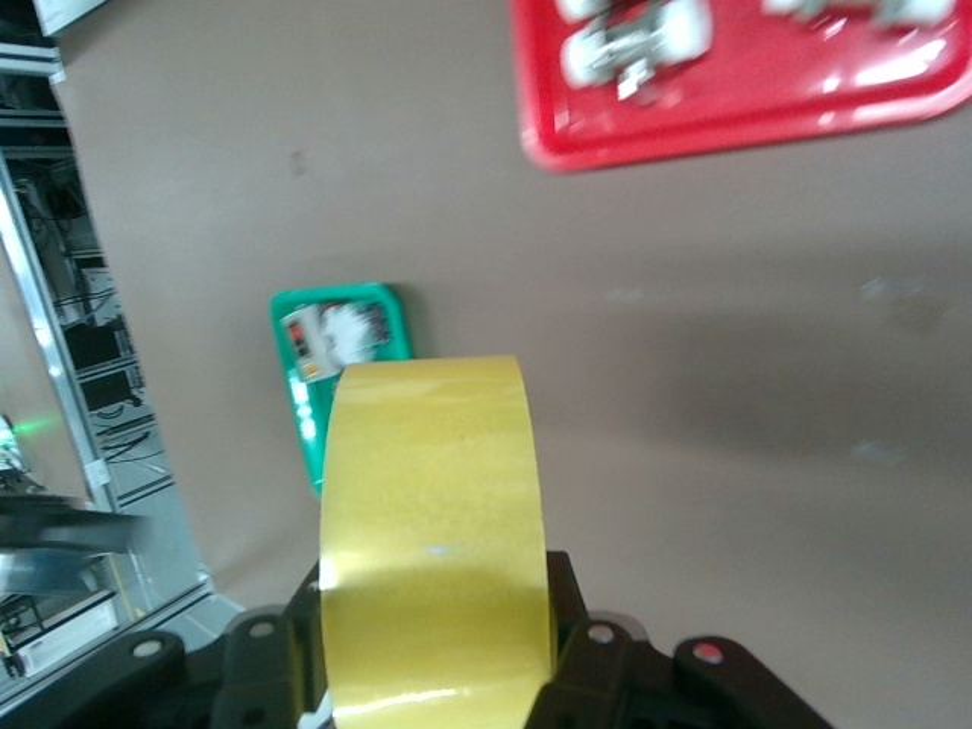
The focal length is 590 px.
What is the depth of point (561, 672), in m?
0.103
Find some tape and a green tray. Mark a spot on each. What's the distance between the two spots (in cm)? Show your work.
Tape: at (433, 561), depth ≈ 13.1 cm
Green tray: at (312, 398), depth ≈ 87.2 cm
Gap across the image ≈ 25.1 cm
Depth gap = 87.2 − 13.1 = 74.1 cm
Distance = √(gap across the image² + depth gap²) = √(25.1² + 74.1²) = 78.2 cm
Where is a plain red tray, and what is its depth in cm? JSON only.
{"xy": [778, 79], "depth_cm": 42.6}
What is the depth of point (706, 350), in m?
0.523
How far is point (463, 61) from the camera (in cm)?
58.3
